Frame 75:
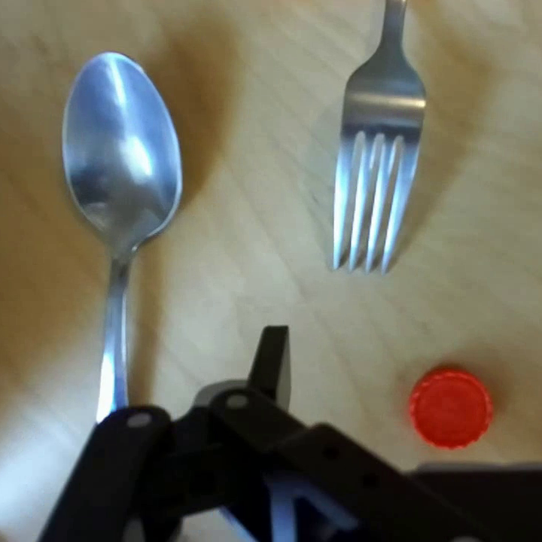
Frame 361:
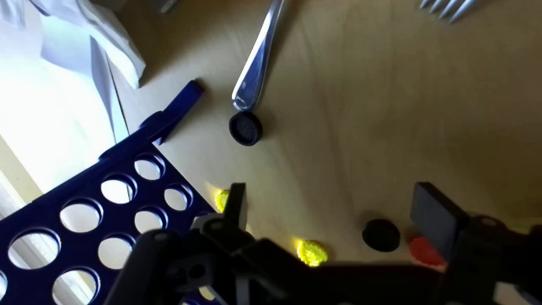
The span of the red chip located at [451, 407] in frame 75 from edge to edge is 3.4 cm.
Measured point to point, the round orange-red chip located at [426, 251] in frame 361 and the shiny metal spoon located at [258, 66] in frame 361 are 20.1 cm apart.
